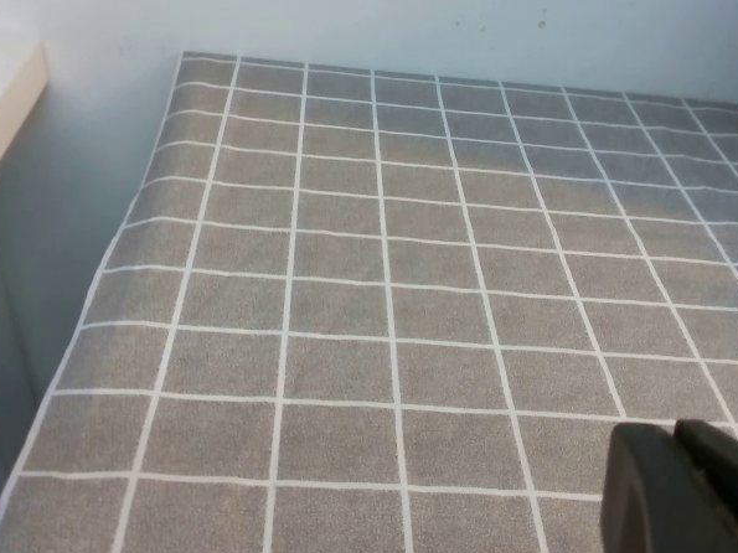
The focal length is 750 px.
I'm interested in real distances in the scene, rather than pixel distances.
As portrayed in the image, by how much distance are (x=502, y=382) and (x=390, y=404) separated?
56 millimetres

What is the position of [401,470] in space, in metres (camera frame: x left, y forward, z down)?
(-0.013, 0.298, 0.078)

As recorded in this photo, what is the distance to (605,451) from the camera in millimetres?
317

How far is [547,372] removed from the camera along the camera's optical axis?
35.1 centimetres

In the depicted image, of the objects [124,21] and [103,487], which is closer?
[103,487]

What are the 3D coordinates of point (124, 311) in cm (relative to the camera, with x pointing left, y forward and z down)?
(11.3, 35.0, 1.6)

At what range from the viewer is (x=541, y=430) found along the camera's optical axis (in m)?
0.32

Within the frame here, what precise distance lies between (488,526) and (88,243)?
1.678 feet

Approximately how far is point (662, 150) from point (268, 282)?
1.055 feet

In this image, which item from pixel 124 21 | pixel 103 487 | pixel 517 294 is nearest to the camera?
pixel 103 487

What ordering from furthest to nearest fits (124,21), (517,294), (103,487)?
(124,21)
(517,294)
(103,487)

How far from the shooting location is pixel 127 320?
0.34m

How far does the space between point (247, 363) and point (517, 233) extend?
0.615ft

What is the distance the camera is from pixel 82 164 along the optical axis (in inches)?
24.85

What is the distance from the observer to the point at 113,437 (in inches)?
11.60

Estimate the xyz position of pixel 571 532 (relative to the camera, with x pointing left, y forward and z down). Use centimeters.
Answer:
(-7.7, 28.5, 9.8)

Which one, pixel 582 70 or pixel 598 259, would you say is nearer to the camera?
pixel 598 259

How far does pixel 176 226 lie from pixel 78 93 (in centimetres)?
25.2

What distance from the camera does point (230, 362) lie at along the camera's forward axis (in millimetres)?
333

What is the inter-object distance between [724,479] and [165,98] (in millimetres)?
571

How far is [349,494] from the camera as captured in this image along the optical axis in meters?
0.29

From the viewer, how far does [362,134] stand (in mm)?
510

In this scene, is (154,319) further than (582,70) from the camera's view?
No
